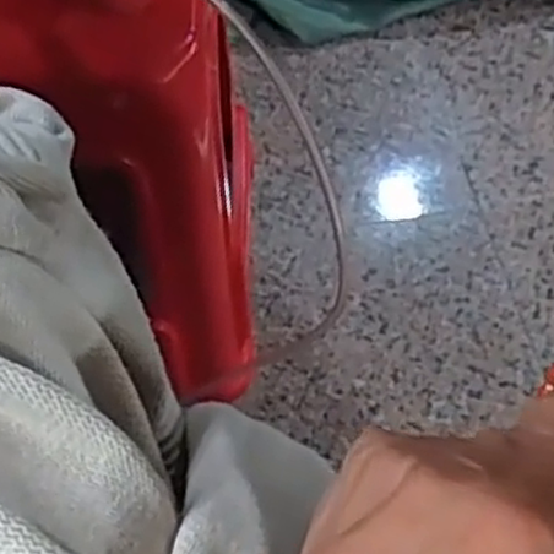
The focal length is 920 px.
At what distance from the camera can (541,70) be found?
55.21 inches

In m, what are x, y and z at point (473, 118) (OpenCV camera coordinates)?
(0.281, -0.227, 1.349)

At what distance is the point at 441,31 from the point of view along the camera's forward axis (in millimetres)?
1421

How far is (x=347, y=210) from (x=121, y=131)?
56.8 cm

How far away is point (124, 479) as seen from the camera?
0.957 feet

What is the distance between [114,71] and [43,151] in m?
0.370

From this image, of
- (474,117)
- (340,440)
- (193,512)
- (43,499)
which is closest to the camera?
(43,499)

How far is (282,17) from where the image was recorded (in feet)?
4.516

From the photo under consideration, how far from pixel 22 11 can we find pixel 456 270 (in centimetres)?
69.0

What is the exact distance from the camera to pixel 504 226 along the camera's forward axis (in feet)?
4.162

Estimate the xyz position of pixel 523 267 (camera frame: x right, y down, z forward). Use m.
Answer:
(0.324, -0.011, 1.239)

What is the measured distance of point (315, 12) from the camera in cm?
138.4

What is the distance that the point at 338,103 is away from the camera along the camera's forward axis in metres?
1.352

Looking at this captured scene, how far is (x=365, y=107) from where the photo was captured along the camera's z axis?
4.431 ft

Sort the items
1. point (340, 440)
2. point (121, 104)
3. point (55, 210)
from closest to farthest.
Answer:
point (55, 210), point (121, 104), point (340, 440)

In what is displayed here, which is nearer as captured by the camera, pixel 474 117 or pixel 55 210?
pixel 55 210

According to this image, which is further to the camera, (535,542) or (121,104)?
(121,104)

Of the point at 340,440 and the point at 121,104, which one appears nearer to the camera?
the point at 121,104

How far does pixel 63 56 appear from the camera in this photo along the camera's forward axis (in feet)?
2.358

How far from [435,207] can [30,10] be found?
0.693 m

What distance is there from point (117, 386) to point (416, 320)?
0.854 metres

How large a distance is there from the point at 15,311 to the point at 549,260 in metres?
1.026

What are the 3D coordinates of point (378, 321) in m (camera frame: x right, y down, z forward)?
(0.128, 0.058, 1.184)
